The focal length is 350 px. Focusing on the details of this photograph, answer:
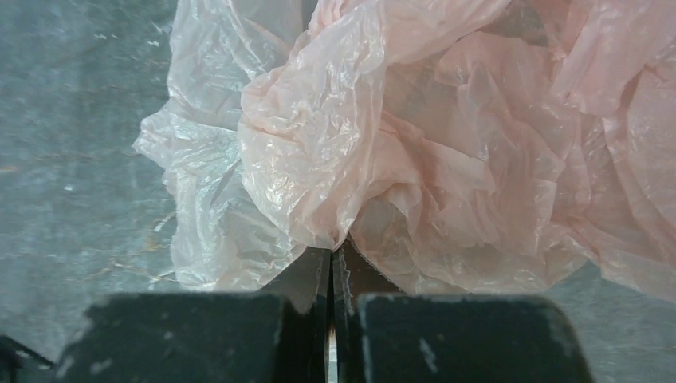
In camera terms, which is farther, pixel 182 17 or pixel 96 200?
pixel 96 200

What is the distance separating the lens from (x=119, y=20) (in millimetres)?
272

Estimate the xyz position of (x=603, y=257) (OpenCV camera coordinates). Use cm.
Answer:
(11.9, 2.9, 15.2)

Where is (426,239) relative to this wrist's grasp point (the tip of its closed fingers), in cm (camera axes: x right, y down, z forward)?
(4.4, 0.5, 1.1)

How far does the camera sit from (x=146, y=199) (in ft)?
0.87

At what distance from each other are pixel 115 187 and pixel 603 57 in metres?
0.33

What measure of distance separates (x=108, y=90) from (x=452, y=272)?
0.29 meters

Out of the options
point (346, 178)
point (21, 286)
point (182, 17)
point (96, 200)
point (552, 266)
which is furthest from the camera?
point (21, 286)

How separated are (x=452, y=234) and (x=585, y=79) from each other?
8.9 cm

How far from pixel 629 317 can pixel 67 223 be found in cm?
39.8

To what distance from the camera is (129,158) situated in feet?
0.89

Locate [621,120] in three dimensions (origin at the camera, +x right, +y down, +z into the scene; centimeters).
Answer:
(12.3, -3.1, 14.7)

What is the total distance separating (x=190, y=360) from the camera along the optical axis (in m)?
0.03

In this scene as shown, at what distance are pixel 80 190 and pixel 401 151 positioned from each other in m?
0.28

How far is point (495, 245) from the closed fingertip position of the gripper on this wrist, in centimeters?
7.6

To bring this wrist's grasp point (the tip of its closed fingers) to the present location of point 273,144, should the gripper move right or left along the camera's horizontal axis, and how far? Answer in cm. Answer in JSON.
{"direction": "left", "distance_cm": 2.4}

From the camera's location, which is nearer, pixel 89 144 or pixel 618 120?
pixel 618 120

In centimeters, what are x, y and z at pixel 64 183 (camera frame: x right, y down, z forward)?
(-24.0, -0.8, 30.1)

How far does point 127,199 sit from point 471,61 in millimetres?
263

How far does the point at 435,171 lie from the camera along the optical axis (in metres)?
0.15

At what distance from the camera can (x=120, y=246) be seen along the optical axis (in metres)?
0.28

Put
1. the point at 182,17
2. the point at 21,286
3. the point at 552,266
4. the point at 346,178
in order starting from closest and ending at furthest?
the point at 346,178
the point at 552,266
the point at 182,17
the point at 21,286

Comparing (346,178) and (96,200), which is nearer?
(346,178)

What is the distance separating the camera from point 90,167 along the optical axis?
0.29 meters

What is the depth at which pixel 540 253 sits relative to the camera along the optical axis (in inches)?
6.24

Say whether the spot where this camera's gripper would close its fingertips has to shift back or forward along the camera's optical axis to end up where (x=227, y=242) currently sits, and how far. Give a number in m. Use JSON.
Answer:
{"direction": "forward", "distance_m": 0.040}

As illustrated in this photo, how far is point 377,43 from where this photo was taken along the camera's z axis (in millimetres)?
137
